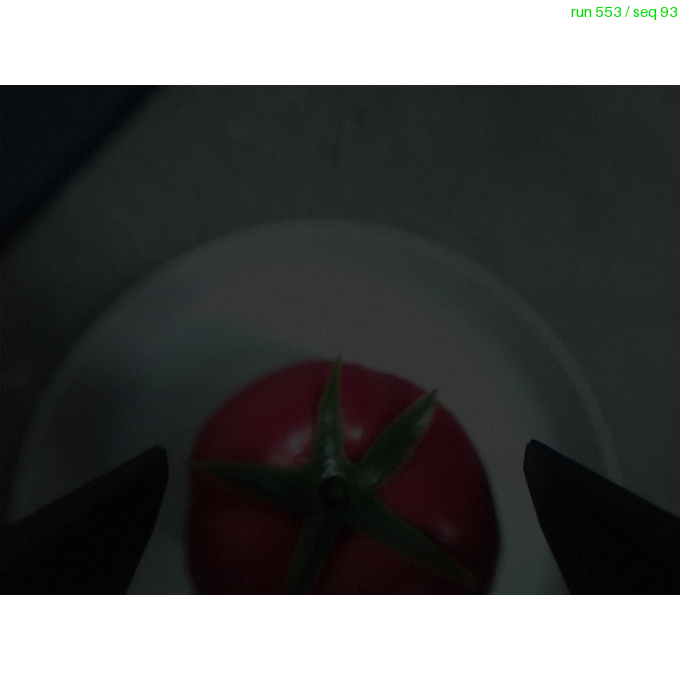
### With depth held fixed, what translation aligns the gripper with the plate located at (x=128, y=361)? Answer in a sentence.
The planar move that aligns the end effector with the plate located at (x=128, y=361) is 7.5 cm left and 0.7 cm up.

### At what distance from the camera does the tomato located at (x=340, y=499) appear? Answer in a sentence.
The camera is separated from the tomato located at (x=340, y=499) by 9.9 cm.

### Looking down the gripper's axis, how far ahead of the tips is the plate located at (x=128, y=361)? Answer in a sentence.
Only counting the approach direction, the plate located at (x=128, y=361) is forward of the fingertip plane by 4.5 cm.

